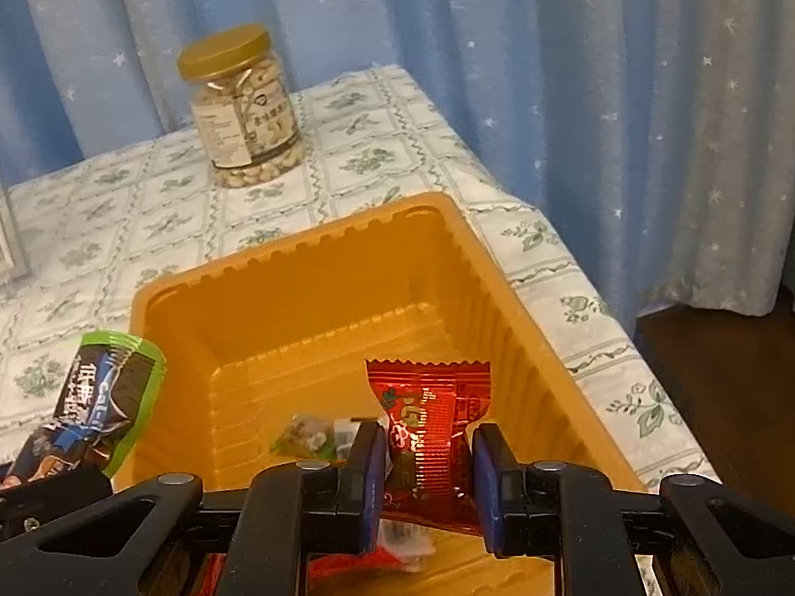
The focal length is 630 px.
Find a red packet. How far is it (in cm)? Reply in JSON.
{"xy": [431, 402], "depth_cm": 14.2}
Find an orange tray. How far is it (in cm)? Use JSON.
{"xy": [264, 335], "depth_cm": 39.5}
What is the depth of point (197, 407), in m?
0.35
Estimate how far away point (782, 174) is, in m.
1.08
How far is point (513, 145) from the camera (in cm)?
100.6
